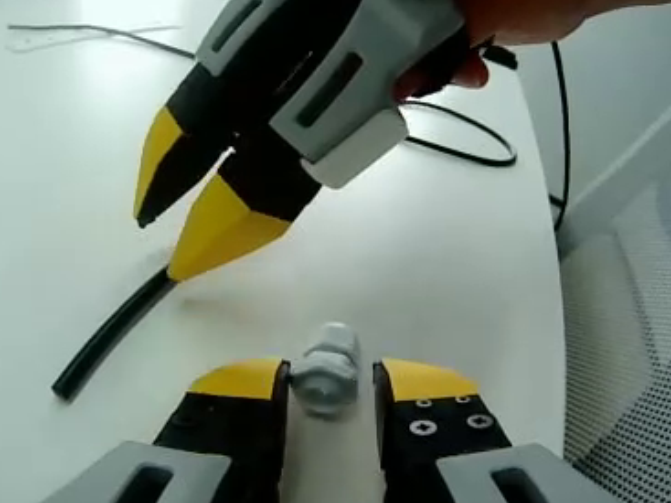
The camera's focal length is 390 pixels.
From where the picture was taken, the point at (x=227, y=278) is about 16.4 centimetres away.
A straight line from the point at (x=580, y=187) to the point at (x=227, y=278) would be 279.5 centimetres long.
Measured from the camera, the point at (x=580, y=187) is 229.5 centimetres away.
